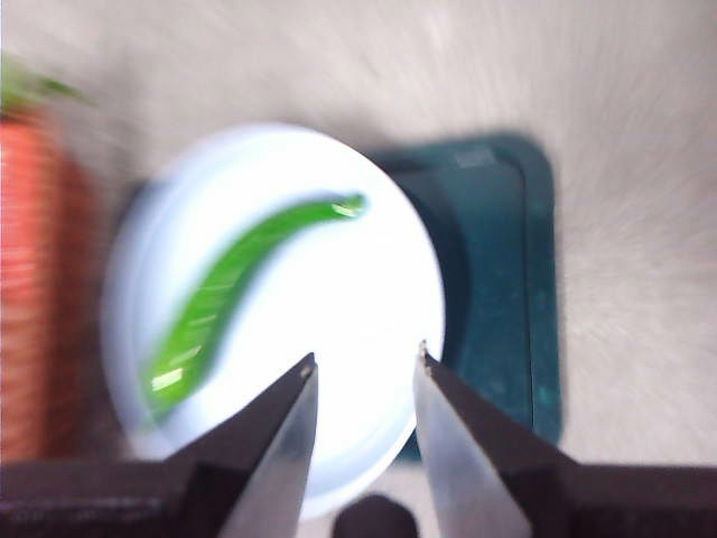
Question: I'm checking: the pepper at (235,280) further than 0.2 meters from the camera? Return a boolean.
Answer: true

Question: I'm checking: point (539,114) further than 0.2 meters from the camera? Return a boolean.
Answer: true

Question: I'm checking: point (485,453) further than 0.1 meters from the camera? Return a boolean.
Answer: false

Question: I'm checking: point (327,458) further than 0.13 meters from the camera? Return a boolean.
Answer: true

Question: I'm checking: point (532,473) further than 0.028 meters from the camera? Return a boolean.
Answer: true

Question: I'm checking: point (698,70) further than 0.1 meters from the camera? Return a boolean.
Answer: true

